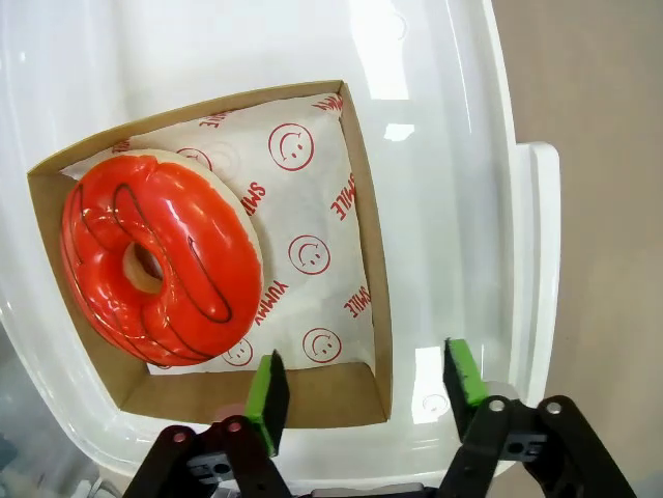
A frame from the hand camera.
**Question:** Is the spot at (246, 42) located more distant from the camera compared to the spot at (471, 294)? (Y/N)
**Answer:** N

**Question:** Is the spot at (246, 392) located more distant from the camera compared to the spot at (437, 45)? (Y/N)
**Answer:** Y

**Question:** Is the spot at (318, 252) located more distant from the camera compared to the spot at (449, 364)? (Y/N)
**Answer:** Y

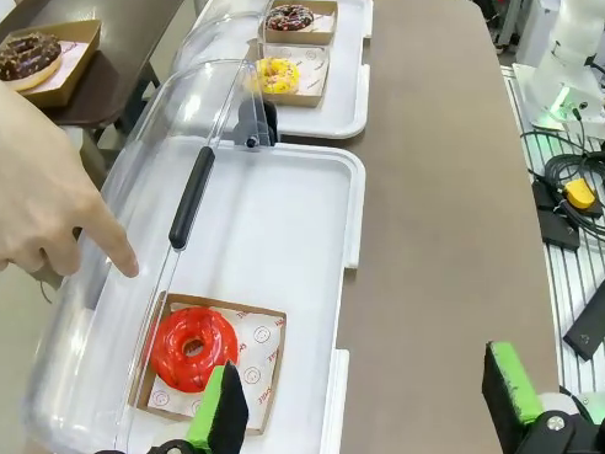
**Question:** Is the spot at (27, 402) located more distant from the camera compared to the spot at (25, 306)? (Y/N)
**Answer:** N

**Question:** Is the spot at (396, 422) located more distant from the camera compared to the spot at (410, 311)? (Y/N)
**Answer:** N

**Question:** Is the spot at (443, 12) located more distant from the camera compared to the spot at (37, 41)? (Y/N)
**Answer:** Y

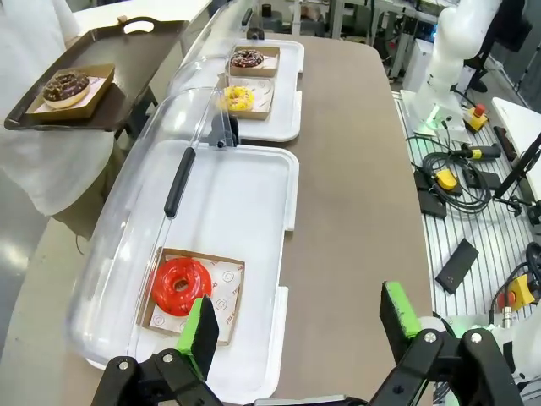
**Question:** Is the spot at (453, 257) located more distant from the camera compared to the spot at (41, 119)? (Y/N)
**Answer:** Y

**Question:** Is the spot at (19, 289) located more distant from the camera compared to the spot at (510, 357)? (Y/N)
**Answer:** Y

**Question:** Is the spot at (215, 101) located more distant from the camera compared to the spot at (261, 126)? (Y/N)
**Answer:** N

